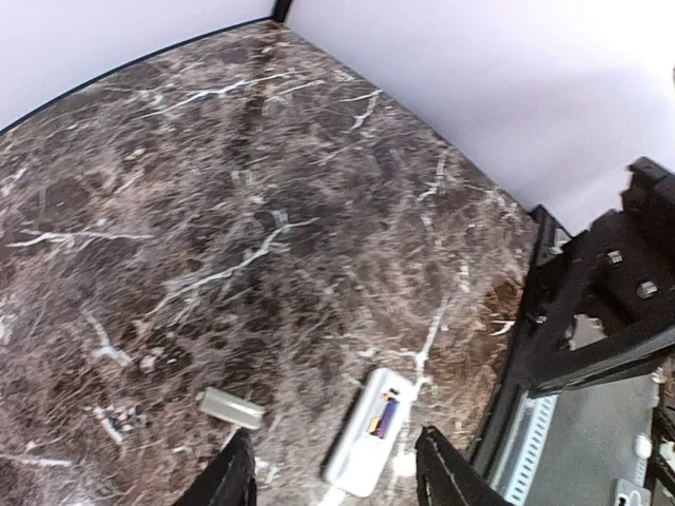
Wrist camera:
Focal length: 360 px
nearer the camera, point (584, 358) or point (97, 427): Point (584, 358).
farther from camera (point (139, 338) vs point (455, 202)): Point (455, 202).
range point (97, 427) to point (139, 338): 9 centimetres.
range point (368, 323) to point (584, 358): 29 centimetres.
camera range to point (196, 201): 39 centimetres.
